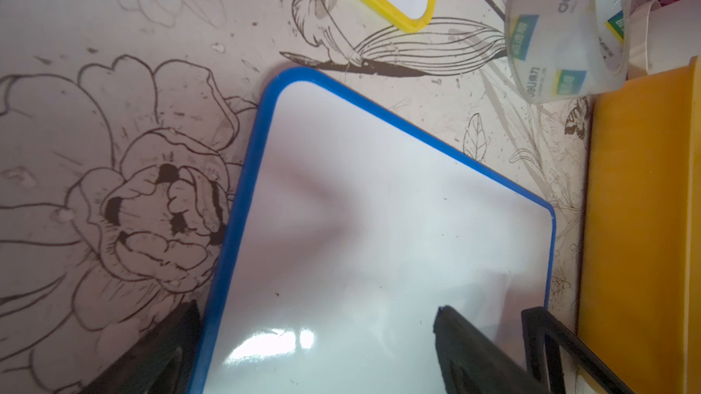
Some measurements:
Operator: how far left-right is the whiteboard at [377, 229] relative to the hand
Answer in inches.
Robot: I'd say 1.2 inches right.
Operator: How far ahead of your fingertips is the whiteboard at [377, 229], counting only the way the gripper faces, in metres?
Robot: 0.046 metres from the fingertips.
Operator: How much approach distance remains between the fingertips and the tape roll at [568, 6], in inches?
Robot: Around 5.7 inches to go.
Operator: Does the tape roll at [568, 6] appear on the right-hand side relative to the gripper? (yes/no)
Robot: yes
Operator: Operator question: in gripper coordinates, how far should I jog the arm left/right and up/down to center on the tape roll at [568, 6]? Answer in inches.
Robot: Shift 6.8 inches right and 4.0 inches up.
